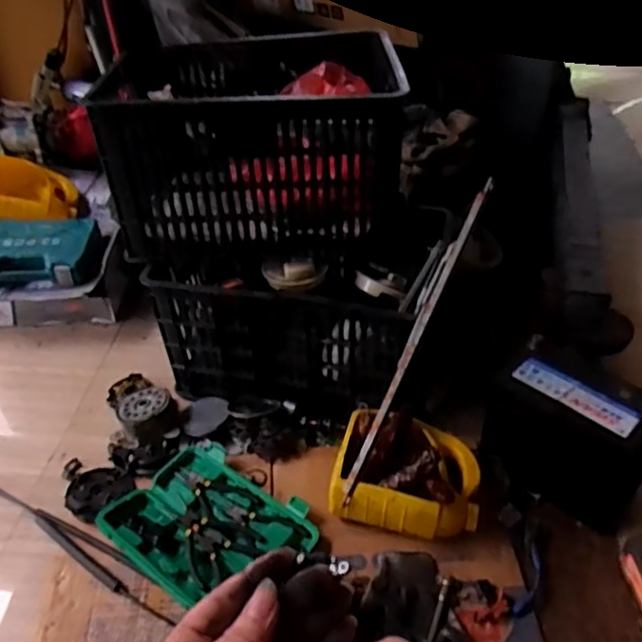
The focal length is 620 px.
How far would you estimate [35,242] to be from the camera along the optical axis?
1419 mm

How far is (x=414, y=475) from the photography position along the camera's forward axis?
3.050 ft

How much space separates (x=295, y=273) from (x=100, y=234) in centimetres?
63.1

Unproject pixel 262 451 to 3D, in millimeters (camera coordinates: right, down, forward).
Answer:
(-102, 228, 1091)

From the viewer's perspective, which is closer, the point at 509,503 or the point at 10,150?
the point at 509,503

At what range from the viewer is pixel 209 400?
4.031 feet

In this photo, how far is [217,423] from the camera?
1152 mm

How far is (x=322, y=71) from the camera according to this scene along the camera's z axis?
109.5 cm

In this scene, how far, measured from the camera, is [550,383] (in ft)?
3.079

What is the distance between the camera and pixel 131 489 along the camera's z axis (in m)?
1.060

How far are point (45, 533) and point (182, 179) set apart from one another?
2.044 feet

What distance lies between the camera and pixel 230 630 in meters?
0.314

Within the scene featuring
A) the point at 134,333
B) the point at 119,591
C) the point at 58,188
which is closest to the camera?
the point at 119,591

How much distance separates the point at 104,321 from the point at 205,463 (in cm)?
54.4

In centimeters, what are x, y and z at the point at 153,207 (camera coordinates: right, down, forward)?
(-28.6, -19.4, 106.6)

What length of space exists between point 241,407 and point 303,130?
1.615 ft

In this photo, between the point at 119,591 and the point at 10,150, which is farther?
the point at 10,150

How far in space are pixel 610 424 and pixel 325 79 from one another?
2.363 ft

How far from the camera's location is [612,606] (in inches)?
34.99

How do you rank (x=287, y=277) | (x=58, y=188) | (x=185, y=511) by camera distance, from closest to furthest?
(x=185, y=511), (x=287, y=277), (x=58, y=188)

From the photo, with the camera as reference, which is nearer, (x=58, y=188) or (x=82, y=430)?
(x=82, y=430)

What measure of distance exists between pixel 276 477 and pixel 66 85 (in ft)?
4.480

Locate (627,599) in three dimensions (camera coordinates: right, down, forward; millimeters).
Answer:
(440, 401, 898)
